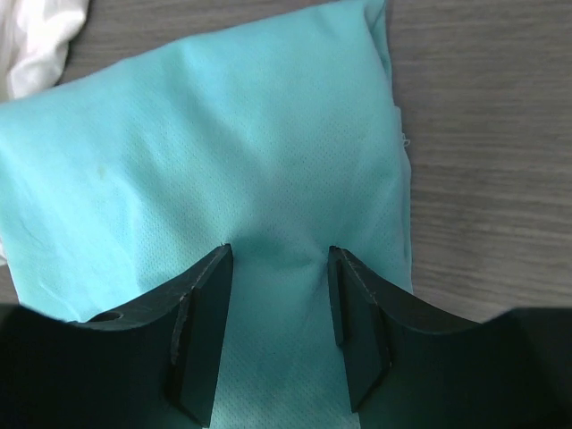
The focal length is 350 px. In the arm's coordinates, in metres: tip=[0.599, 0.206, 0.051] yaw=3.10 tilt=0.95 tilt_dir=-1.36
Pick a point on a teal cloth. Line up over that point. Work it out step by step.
Teal cloth: at (251, 136)
Going straight down, the gripper lands at: (280, 256)
Gap right in the image ≈ -0.012 m
Gap up in the image ≈ 0.051 m
Image right, in the arm's axes = (cos(yaw), sin(yaw)) = (cos(3.10), sin(3.10)) = (-0.999, 0.042)
Image up, in the arm's axes = (-sin(yaw), cos(yaw)) = (-0.042, -0.999)
Move = gap right × image right + gap up × image up = -0.012 × (-0.999, 0.042) + 0.051 × (-0.042, -0.999) = (0.010, -0.051) m
Target = tip + move = (0.599, 0.206) + (0.010, -0.051) = (0.609, 0.155) m
Length of the move = √(0.010² + (-0.051)²) = 0.052 m
Lined up already (within 0.02 m)? 0.052 ≥ 0.02, so no
